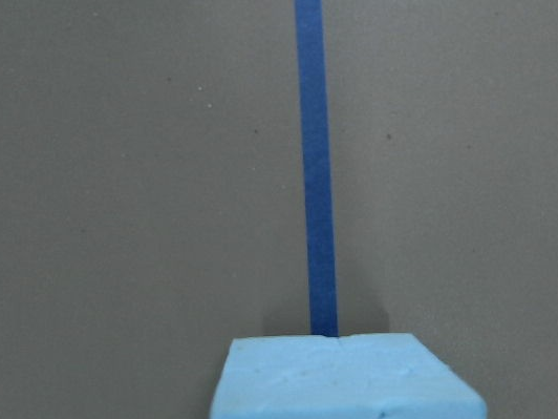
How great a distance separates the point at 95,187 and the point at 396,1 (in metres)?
0.130

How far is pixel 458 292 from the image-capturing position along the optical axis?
180 millimetres

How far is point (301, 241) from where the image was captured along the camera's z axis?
0.178 m

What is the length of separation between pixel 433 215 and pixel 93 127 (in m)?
0.128

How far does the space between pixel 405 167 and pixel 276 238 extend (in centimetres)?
5.5

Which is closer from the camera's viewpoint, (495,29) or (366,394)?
(366,394)

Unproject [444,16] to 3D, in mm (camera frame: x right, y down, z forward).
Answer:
(62, -72, 177)

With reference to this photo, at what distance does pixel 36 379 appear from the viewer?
6.92 inches

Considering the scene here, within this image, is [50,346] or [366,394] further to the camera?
[50,346]

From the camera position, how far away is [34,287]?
175 mm

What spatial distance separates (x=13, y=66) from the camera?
0.566ft

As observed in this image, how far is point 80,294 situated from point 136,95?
0.074m

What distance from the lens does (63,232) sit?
0.573 ft

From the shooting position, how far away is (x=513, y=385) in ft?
0.597

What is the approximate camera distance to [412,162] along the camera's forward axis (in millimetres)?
178

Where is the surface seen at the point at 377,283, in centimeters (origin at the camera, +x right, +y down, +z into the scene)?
(3.6, 2.7, 17.9)

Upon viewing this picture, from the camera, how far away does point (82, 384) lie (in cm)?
17.6

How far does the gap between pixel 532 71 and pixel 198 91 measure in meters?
0.125

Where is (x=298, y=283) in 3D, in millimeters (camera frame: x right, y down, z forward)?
(7, 27, 178)

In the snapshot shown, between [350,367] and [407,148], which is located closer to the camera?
[350,367]

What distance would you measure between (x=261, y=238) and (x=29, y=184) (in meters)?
0.085
